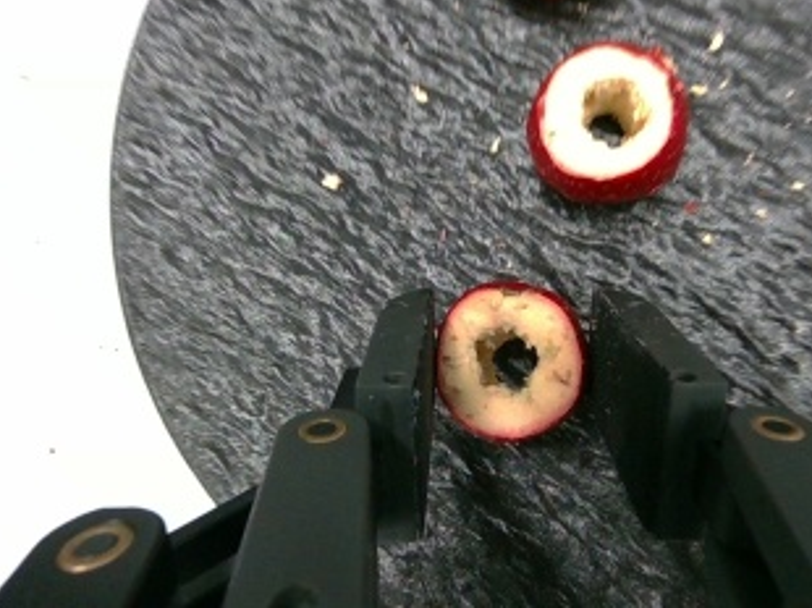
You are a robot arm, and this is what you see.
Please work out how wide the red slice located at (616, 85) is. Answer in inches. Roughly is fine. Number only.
1
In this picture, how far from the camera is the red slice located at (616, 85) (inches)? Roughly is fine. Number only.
4
